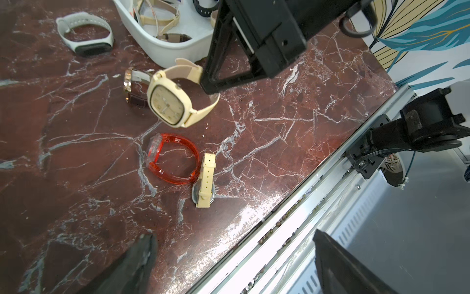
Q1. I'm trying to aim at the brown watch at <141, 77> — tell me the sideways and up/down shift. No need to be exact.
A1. 14 cm to the left, then 6 cm up.

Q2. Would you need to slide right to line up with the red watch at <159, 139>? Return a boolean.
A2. False

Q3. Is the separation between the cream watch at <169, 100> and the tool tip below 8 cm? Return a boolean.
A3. False

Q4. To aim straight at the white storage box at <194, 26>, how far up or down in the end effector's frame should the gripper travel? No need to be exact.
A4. 14 cm up.

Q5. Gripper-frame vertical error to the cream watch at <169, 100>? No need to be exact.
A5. 6 cm up.

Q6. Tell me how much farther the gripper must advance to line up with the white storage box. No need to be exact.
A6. 33 cm.

